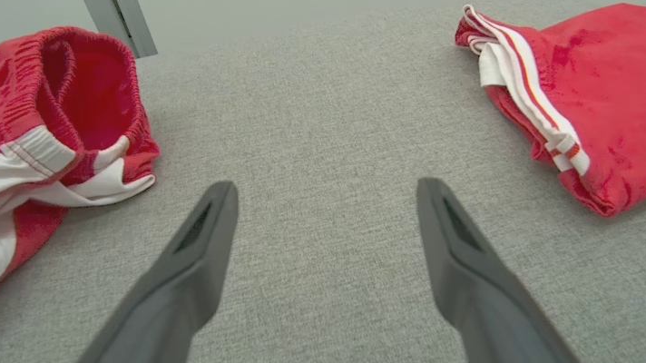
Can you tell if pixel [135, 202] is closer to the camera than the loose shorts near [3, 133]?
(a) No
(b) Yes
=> a
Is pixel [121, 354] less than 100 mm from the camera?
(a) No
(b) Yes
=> b
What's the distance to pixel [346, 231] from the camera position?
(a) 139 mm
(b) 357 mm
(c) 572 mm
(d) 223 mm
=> d
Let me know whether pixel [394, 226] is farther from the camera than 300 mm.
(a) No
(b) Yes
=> a
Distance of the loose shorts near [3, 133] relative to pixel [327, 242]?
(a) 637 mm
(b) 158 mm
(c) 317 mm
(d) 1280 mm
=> b
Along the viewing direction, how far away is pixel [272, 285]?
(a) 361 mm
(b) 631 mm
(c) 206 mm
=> c
